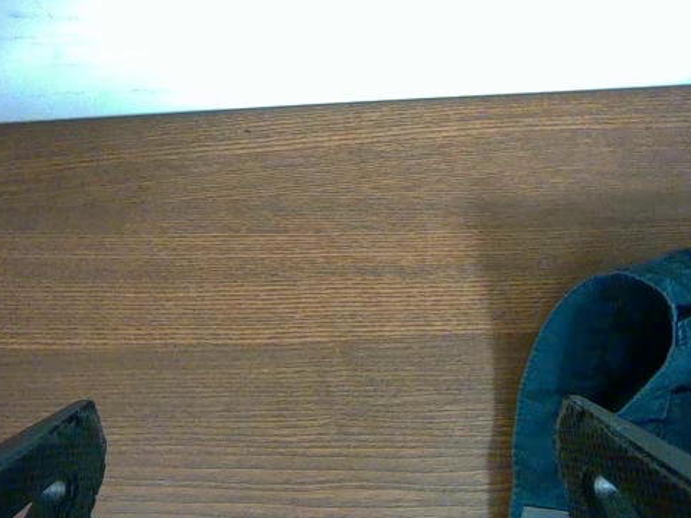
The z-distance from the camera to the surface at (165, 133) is 295mm.
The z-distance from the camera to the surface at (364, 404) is 262mm.
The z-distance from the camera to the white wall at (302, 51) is 248mm.
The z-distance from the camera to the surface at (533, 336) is 267mm.
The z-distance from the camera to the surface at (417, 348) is 267mm.
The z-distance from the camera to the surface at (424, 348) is 267mm.
